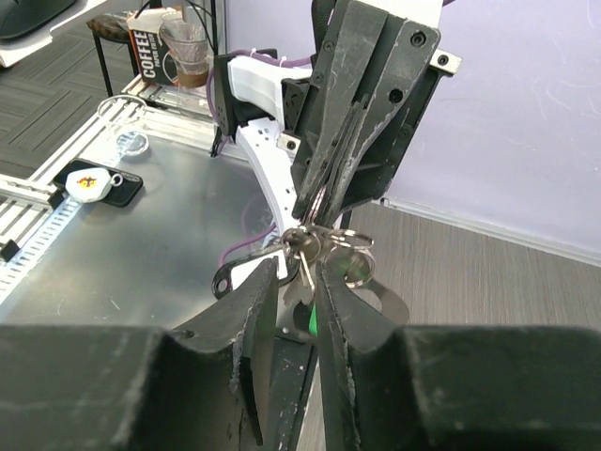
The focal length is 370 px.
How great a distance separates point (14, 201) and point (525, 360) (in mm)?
819

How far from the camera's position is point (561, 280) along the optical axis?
701 millimetres

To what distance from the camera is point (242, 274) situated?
0.180m

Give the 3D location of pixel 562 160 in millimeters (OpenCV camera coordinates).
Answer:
(479, -119, 670)

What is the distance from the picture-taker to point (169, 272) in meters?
0.606

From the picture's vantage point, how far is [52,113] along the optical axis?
1.963 m

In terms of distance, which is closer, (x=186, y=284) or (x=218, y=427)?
(x=218, y=427)

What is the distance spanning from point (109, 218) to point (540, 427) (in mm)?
724

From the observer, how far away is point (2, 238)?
57.3 centimetres

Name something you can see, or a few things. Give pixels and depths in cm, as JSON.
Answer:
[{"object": "dark carton", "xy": [143, 52], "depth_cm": 84.8}]

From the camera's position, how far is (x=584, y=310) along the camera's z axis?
0.666m

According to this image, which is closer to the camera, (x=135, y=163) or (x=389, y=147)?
(x=389, y=147)

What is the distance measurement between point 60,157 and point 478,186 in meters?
0.852

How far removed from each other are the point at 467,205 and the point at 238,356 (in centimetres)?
83.7

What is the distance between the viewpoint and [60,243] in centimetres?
61.2

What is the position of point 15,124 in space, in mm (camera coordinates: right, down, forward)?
(-1481, -520, 1880)

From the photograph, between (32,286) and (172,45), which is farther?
(172,45)

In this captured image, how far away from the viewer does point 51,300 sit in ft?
1.812
